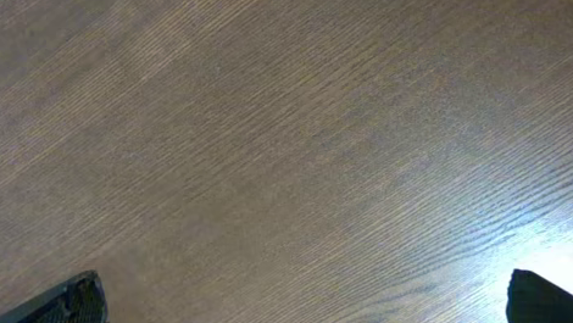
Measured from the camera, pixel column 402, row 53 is 310 millimetres away.
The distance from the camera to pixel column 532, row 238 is 311 millimetres.
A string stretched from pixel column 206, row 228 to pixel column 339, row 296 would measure 124 millimetres.
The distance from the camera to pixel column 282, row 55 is 319 millimetres.
